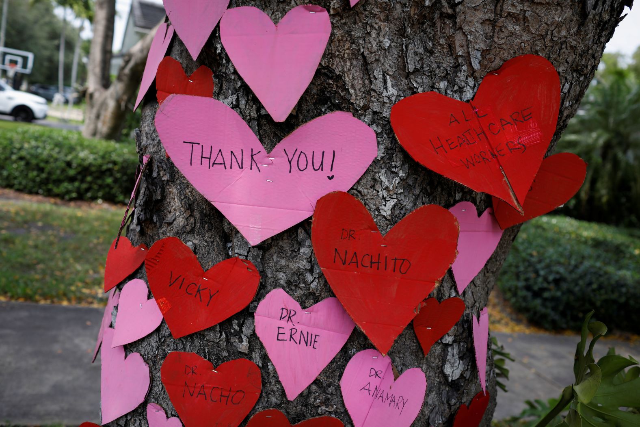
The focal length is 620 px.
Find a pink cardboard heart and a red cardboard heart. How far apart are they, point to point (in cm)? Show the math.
Pink cardboard heart: at (257, 170), depth ≈ 90.4 cm
Red cardboard heart: at (485, 128), depth ≈ 92.1 cm
Gap across the image ≈ 34.2 cm
Depth gap = 92.1 − 90.4 = 1.7 cm
Total distance = √(gap across the image² + depth gap²) = √(34.2² + 1.7²) = 34.2 cm
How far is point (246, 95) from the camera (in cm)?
92.4
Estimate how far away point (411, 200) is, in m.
0.939
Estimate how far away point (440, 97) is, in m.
0.909
